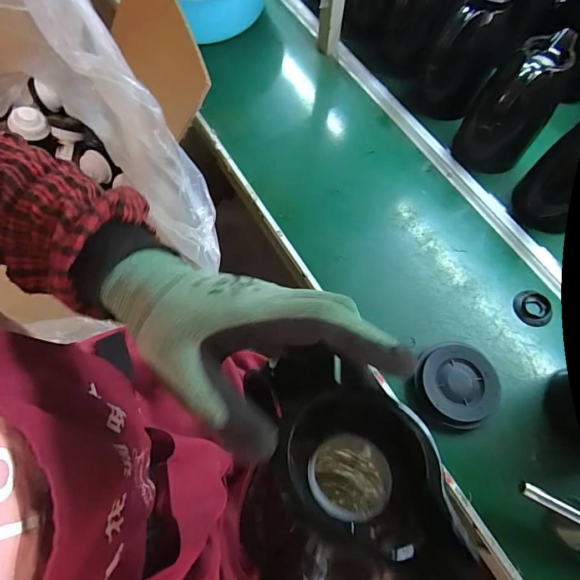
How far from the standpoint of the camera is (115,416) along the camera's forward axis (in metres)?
0.300

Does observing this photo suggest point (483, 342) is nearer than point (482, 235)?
Yes

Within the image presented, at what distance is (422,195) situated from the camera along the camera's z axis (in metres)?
0.737

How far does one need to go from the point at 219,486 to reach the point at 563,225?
0.692 metres

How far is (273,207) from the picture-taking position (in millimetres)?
728

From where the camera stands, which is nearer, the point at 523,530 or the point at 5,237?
the point at 5,237

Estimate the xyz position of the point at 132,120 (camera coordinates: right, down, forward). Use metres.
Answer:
(-0.245, -0.263, 0.607)

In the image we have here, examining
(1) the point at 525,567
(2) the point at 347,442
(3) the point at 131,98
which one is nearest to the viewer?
(2) the point at 347,442

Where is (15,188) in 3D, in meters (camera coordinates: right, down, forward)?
(-0.197, -0.073, 0.281)

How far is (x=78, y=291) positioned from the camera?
253 millimetres

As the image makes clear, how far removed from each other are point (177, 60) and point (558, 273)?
873 millimetres

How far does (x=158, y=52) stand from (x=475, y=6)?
0.624 metres

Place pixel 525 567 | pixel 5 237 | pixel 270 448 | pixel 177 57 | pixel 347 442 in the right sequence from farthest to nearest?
pixel 177 57 → pixel 525 567 → pixel 5 237 → pixel 347 442 → pixel 270 448

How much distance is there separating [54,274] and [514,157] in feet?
2.563

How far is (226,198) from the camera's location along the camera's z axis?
3.473 feet

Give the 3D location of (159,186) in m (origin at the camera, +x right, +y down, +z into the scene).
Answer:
(-0.219, -0.173, 0.656)

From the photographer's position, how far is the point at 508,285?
655 mm

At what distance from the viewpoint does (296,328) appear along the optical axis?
0.207 meters

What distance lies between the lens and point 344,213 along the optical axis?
0.717 m

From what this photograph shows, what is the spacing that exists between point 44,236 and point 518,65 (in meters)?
0.695

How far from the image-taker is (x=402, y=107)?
0.835 meters

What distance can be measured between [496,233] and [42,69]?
94.0 centimetres

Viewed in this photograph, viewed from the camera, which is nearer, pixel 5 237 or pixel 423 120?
pixel 5 237
